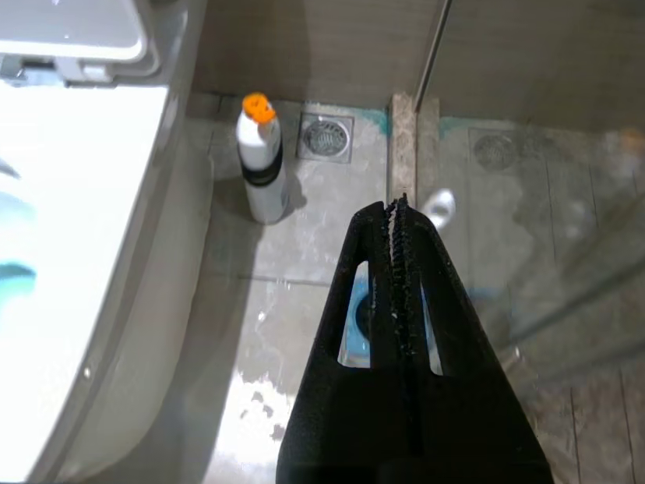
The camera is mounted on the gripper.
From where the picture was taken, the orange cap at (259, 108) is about 0.637 m away.
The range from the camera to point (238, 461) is 0.717 m.
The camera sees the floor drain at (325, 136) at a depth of 0.940 m.
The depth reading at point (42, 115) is 0.448 m.
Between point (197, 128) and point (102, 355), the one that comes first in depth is point (102, 355).
